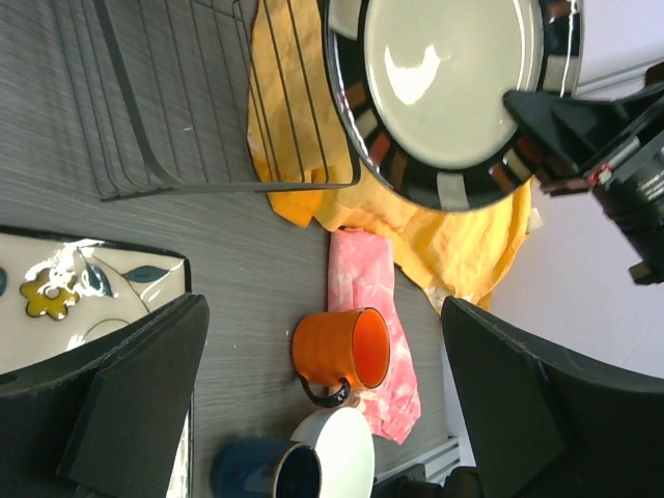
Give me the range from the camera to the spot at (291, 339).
47.0 centimeters
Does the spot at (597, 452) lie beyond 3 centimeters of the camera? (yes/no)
yes
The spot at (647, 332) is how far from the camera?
72.7 centimeters
